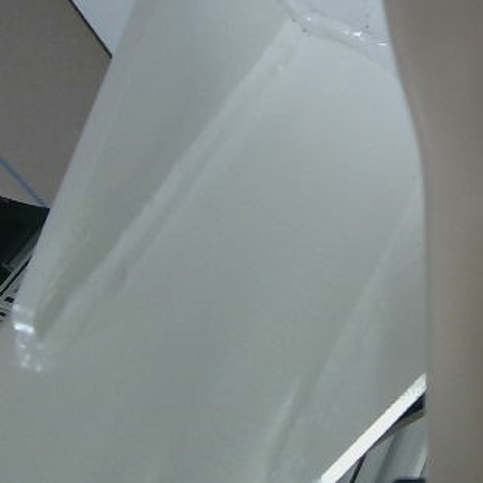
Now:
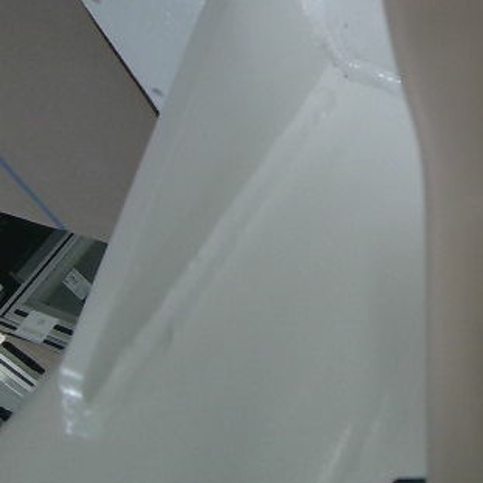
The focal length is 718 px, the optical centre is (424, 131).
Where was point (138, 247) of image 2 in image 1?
[91, 188]
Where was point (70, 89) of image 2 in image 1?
[42, 59]
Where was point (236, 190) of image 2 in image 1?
[193, 138]
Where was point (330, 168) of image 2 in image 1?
[287, 119]
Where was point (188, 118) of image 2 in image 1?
[140, 64]
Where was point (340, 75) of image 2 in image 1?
[299, 29]
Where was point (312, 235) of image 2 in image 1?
[270, 183]
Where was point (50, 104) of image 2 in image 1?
[24, 76]
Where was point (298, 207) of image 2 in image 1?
[256, 156]
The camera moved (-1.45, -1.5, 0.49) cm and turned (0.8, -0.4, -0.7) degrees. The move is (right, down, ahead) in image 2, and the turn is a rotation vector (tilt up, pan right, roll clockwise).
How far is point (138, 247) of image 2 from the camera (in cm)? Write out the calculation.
Same point in image 1: (91, 188)
Lens distortion: small
Without the rotation = (91, 188) rotated by (-0.8, 0.4, 0.7) degrees = (96, 194)
Shift in y = 194 - 247 = -53 px
Pixels from centre = 194 - 131 = 63 px
Depth = (focal length × move down - pixels from centre × move ahead) / shift = (718 × (-1.5) - 63 × 0.49) / (-53) = (-1077 - 30.87) / (-53) = -1107.87 / (-53) = 20.9 cm
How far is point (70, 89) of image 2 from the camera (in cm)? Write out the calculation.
Same point in image 1: (42, 59)
Lens distortion: small
Without the rotation = (42, 59) rotated by (-0.8, 0.4, 0.7) degrees = (50, 65)
Shift in y = 65 - 89 = -24 px
Pixels from centre = 65 - 131 = -66 px
Depth = (focal length × move down - pixels from centre × move ahead) / shift = (718 × (-1.5) - (-66) × 0.49) / (-24) = (-1077 - (-32.34)) / (-24) = -1044.66 / (-24) = 43.5 cm
